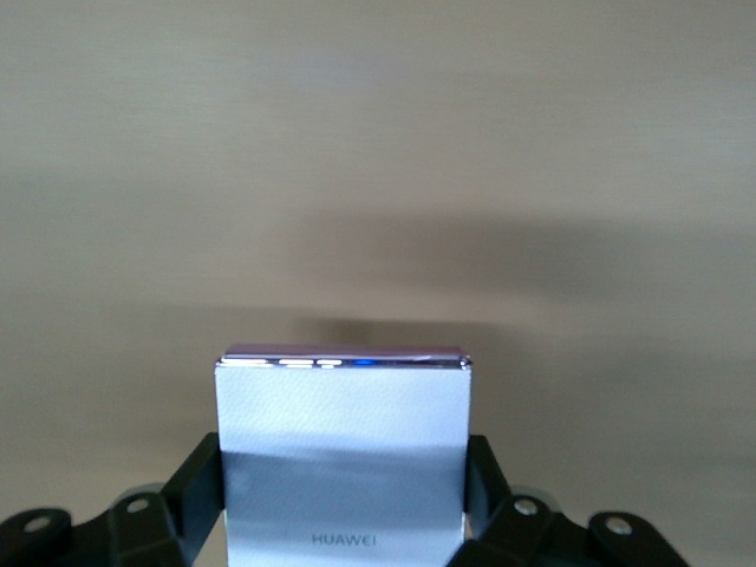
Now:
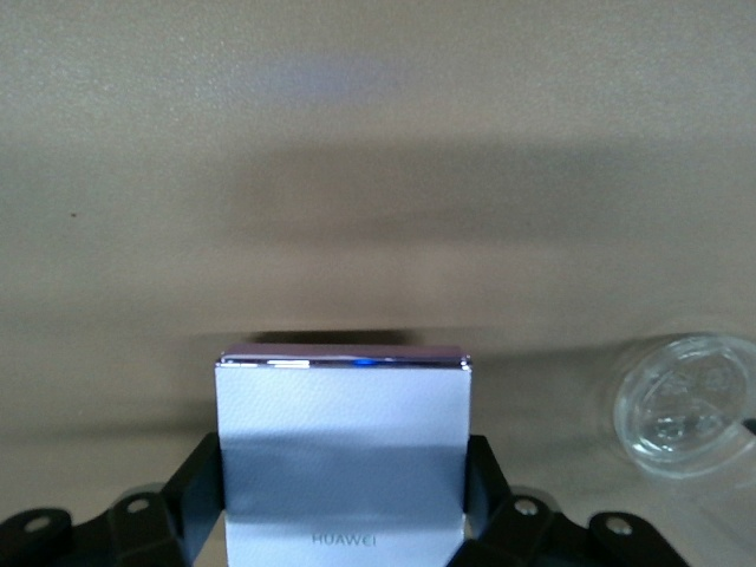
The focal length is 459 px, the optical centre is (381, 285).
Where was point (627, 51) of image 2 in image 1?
out of view
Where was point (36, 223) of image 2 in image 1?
[567, 217]
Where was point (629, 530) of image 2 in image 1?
on the gripper
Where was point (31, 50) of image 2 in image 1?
[613, 97]
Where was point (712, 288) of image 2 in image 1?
out of view
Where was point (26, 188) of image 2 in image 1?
[571, 191]
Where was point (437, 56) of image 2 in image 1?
out of view
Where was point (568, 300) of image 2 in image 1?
out of view
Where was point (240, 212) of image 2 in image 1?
[716, 225]
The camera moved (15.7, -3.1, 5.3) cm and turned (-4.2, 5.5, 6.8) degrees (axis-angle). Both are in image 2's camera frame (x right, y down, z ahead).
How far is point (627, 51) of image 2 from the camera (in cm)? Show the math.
Same point in image 1: out of view, so can't triangulate
Depth ≈ 13.6 cm
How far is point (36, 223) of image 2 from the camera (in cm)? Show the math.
Same point in image 1: (567, 217)
Lens distortion: small
Corrected for the turn = (567, 217) rotated by (4.2, -5.5, -6.8) degrees = (509, 166)
Shift in x = 509 − 36 = 473 px
Pixels from centre = 509 − 381 = 128 px
Depth = (focal length × move right − pixels from centre × move ahead) / shift = (459 × 15.7 − 128 × 5.3) / 473 = (7206.3 − 678.4) / 473 = 6527.9 / 473 = 13.8 cm
